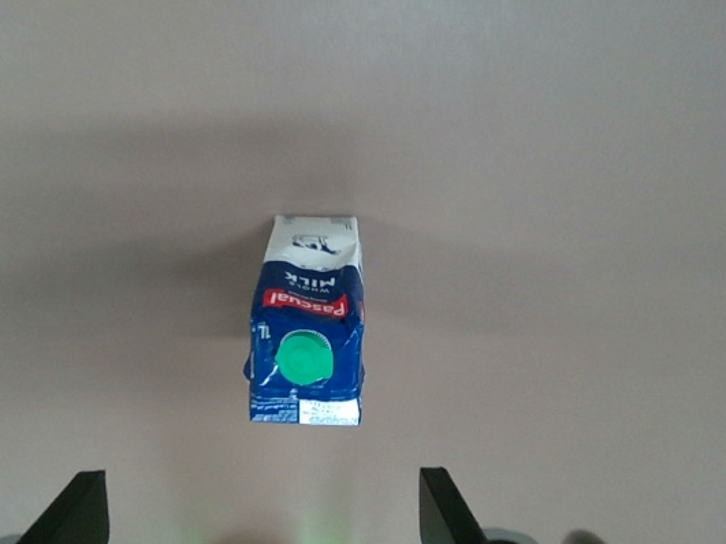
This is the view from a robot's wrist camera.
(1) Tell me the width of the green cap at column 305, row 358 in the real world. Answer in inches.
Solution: 1.4 in
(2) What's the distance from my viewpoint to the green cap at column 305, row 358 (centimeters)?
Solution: 31.4 cm
